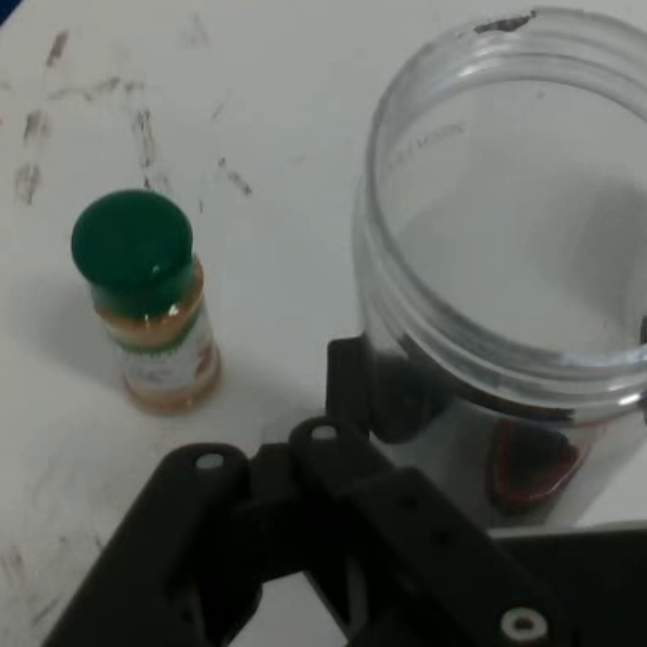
> Which side of the small green-capped spice bottle at (133, 239) do I nudge, right or left, so it ends up closer to the middle of the image?
left
> Going by the picture, should the small green-capped spice bottle at (133, 239) be shifted right or left to make it less off-centre?
right
